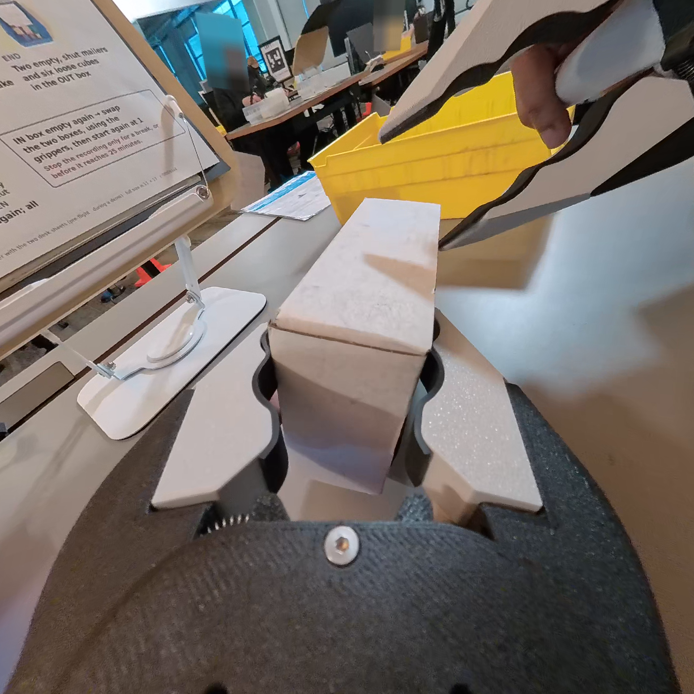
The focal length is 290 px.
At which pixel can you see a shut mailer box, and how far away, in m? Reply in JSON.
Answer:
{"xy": [372, 285], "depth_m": 0.112}

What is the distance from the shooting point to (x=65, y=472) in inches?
10.93

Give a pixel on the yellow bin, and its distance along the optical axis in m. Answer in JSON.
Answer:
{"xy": [432, 169], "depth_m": 0.339}

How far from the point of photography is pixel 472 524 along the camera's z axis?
2.52 inches

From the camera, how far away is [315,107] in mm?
2620

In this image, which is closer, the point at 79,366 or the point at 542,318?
the point at 542,318

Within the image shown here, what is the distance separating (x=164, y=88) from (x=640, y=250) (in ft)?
1.47

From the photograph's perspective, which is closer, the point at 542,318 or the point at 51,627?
the point at 51,627

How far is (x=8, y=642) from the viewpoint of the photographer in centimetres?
18.5

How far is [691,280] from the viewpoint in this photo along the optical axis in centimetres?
21.1

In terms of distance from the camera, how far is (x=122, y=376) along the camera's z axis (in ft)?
1.14

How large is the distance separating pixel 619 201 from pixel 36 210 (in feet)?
1.68

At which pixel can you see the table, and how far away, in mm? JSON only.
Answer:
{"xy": [563, 338], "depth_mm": 212}

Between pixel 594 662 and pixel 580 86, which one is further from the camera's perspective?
pixel 580 86

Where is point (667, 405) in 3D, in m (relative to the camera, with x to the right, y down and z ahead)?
(0.179, 0.032, 0.163)

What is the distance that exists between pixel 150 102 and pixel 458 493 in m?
0.38

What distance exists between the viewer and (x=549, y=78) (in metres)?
0.15

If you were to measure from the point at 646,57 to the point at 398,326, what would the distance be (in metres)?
0.16

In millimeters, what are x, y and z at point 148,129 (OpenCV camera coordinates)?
(-176, -193, 258)

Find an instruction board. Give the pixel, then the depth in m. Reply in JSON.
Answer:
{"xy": [75, 124], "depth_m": 0.227}

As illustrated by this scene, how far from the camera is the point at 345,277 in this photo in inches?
4.53
